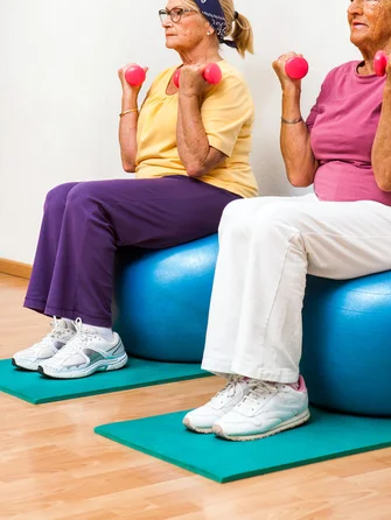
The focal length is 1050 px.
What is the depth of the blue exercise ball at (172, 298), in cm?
288.5
